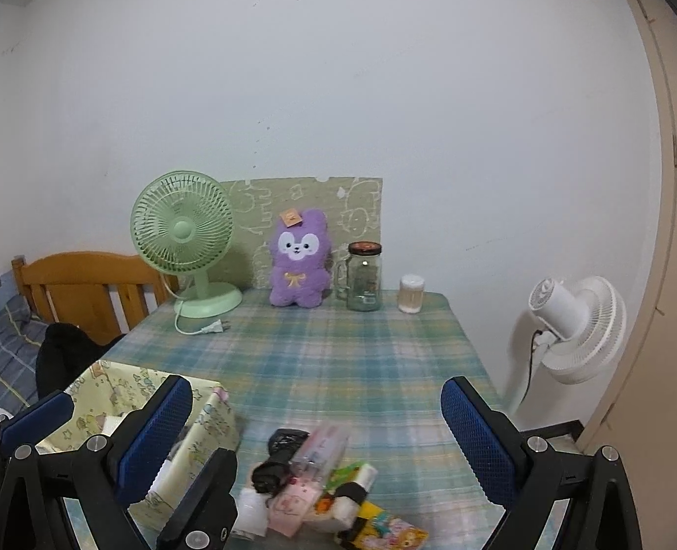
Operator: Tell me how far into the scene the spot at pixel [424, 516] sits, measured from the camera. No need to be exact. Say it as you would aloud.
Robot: Twenty-two centimetres
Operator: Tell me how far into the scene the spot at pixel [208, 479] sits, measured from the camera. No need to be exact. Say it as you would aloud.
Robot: Seven centimetres
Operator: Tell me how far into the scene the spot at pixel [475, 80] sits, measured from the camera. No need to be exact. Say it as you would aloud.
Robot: Fifty-eight centimetres
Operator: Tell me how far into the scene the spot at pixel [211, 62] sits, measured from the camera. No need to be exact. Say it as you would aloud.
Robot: Fifty-eight centimetres
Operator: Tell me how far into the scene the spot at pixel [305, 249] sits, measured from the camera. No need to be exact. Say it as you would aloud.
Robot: Sixty-five centimetres
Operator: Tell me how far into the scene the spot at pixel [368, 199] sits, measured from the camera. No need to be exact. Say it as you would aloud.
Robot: Seventy centimetres
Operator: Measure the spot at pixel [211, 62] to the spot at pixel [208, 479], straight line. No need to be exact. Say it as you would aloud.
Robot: Eighty-three centimetres
